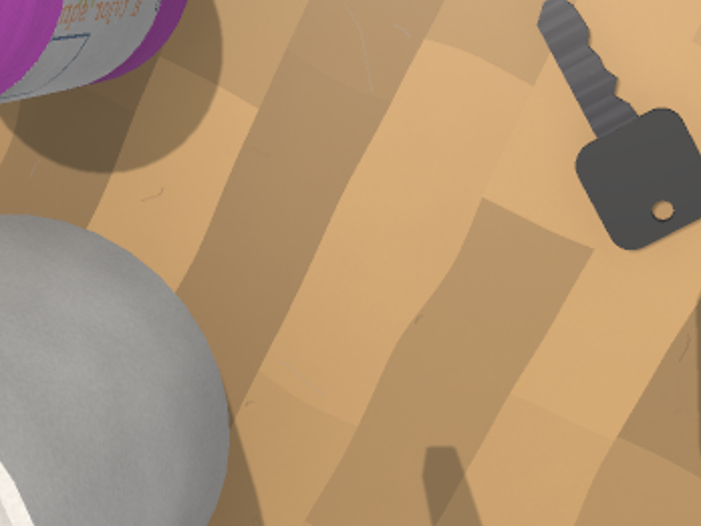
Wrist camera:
Input: Give me the range from the camera to the key located at (x=627, y=144). Use cm.
Output: Approximately 26.9 cm.
Input: Please report the distance between the lens and the spot at (x=669, y=109). Use cm.
Output: Approximately 26.8 cm.
Input: I'd like the distance from the camera to the spot at (x=677, y=162). Use cm.
Output: Approximately 26.8 cm.
Input: Less than 40 cm between the lens and the spot at (x=339, y=160)?
Output: Yes.
Input: Say the depth of the spot at (x=174, y=136). Use cm.
Output: Approximately 29.1 cm.
